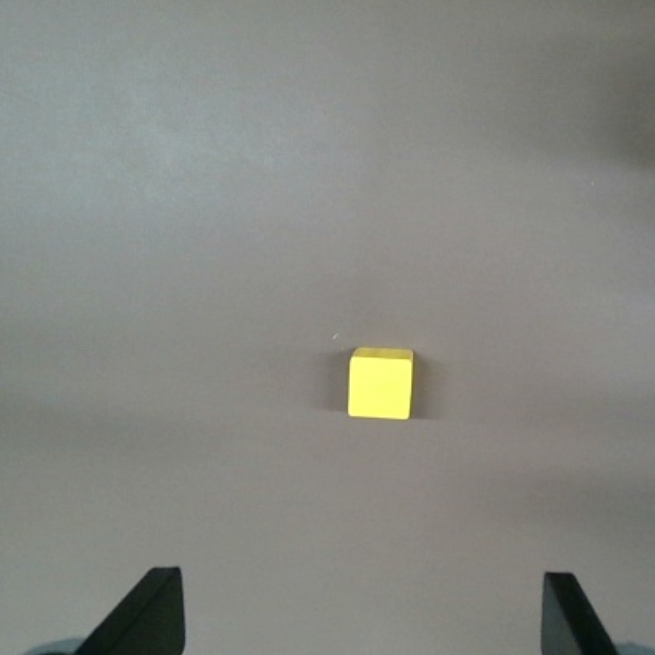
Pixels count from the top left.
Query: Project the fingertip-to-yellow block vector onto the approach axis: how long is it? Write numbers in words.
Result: three hundred twenty-five millimetres
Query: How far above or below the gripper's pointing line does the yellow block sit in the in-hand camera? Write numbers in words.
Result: up by seventeen millimetres
